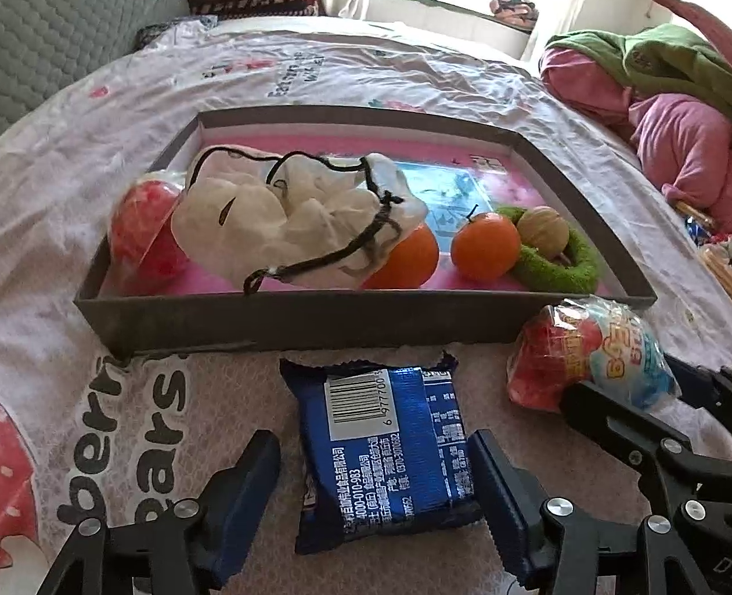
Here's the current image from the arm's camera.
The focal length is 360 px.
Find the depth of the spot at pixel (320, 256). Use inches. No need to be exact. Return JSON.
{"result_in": 4}
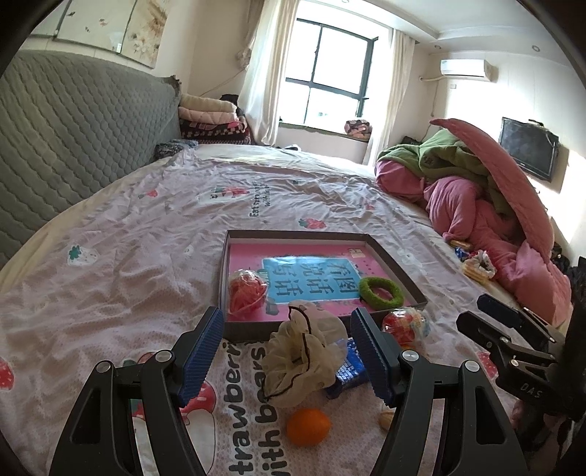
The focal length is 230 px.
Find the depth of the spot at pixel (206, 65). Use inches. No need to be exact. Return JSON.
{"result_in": 75}
